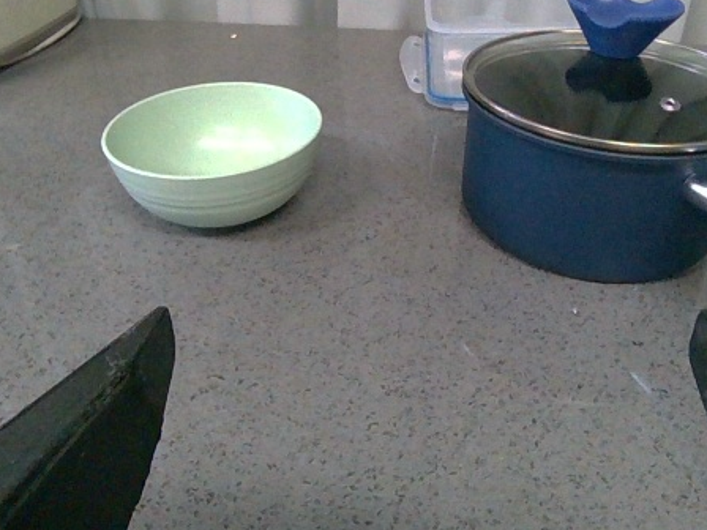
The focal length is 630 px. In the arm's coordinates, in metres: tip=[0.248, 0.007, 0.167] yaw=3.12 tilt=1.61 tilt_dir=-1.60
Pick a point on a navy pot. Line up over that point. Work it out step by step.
Navy pot: pixel (605, 169)
Spot straight below the gripper: below the image
Offset right in the image ≈ 0.105 m
Offset up in the image ≈ 0.195 m
Image right, in the arm's axes = (cos(yaw), sin(yaw)) = (cos(3.12), sin(3.12)) = (-1.000, 0.022)
Image up, in the arm's axes = (-sin(yaw), cos(yaw)) = (-0.022, -1.000)
Move = offset right · image right + offset up · image up = 0.105 · (-1.000, 0.022) + 0.195 · (-0.022, -1.000) = (-0.109, -0.193) m
Target = tip + move = (0.248, 0.007) + (-0.109, -0.193) = (0.139, -0.186) m
Length of the move = √((-0.109)² + (-0.193)²) = 0.222 m
Lined up before moving (within 0.02 m)? 0.222 ≥ 0.02, so no
